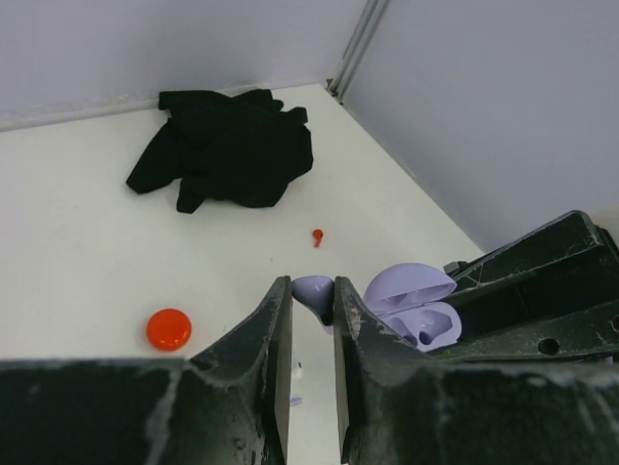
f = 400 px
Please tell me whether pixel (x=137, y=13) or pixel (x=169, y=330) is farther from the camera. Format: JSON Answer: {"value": "pixel (x=137, y=13)"}
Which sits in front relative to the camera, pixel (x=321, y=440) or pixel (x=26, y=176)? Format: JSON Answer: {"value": "pixel (x=321, y=440)"}
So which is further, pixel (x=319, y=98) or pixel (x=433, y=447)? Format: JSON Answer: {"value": "pixel (x=319, y=98)"}
